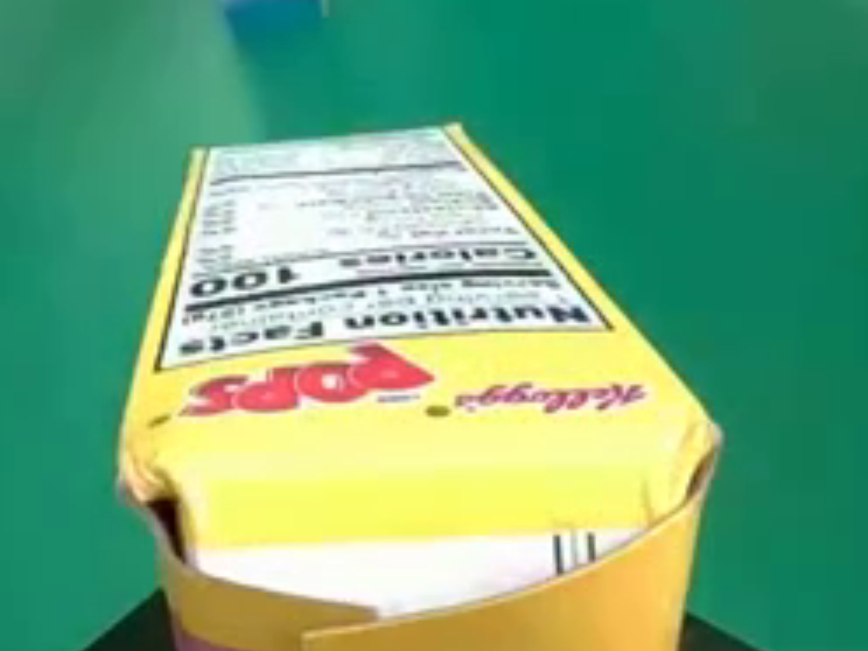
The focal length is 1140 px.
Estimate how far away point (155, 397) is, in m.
0.08
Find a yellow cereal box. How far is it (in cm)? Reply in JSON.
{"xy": [418, 442], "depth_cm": 7.1}
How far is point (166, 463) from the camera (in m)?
0.07
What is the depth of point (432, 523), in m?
0.07
